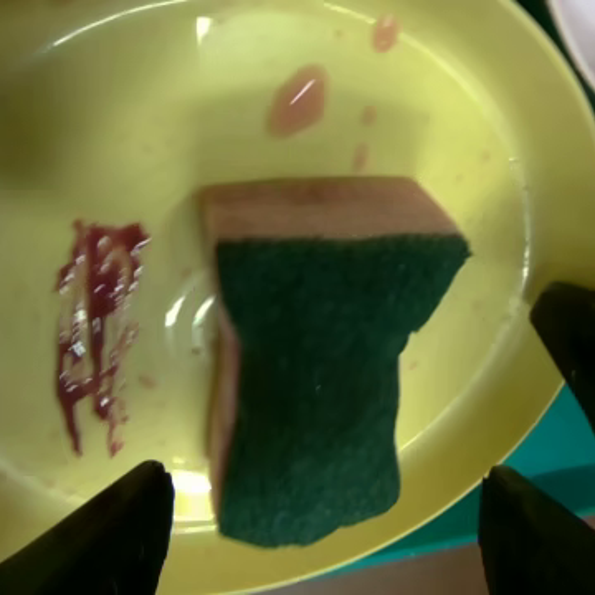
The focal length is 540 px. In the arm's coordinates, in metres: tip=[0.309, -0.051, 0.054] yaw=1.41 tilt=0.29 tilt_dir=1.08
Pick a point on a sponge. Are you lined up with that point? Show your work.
Sponge: at (341, 250)
Where the gripper would land: (284, 380)
Gap right in the picture ≈ 0.011 m
Gap up in the picture ≈ 0.031 m
Picture right, in the arm's axes = (cos(yaw), sin(yaw)) = (cos(1.41), sin(1.41)) = (0.160, 0.987)
Picture up, in the arm's axes = (-sin(yaw), cos(yaw)) = (-0.987, 0.160)
Move = gap right × picture right + gap up × picture up = 0.011 × (0.160, 0.987) + 0.031 × (-0.987, 0.160) = (-0.029, 0.016) m
Goal = tip + move = (0.309, -0.051) + (-0.029, 0.016) = (0.280, -0.035) m
Distance to move = √((-0.029)² + 0.016²) = 0.033 m
Lined up (within 0.02 m)? 0.033 ≥ 0.02, so no
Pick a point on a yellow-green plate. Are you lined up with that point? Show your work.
Yellow-green plate: at (32, 114)
Where the gripper would land: (284, 380)
Gap right in the picture ≈ -0.043 m
Gap up in the picture ≈ 0.054 m
Picture right, in the arm's axes = (cos(yaw), sin(yaw)) = (cos(1.41), sin(1.41)) = (0.160, 0.987)
Picture up, in the arm's axes = (-sin(yaw), cos(yaw)) = (-0.987, 0.160)
Move = gap right × picture right + gap up × picture up = -0.043 × (0.160, 0.987) + 0.054 × (-0.987, 0.160) = (-0.060, -0.034) m
Goal = tip + move = (0.309, -0.051) + (-0.060, -0.034) = (0.249, -0.085) m
Distance to move = √((-0.060)² + (-0.034)²) = 0.069 m
Lined up (within 0.02 m)? 0.069 ≥ 0.02, so no
